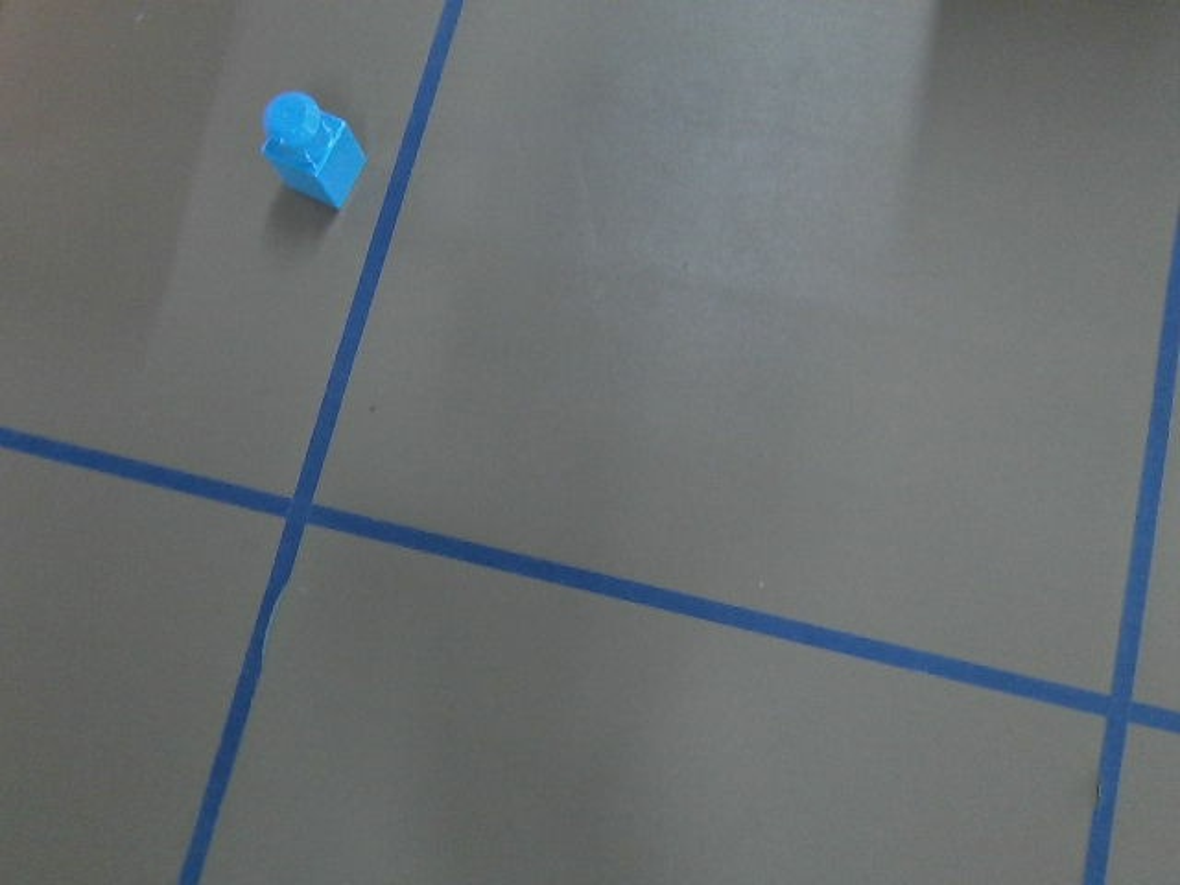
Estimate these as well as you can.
how wide would u say the small blue block at (314, 148) is
Use cm.
5.4
How far from the camera would you say the small blue block at (314, 148) is in cm?
40.3
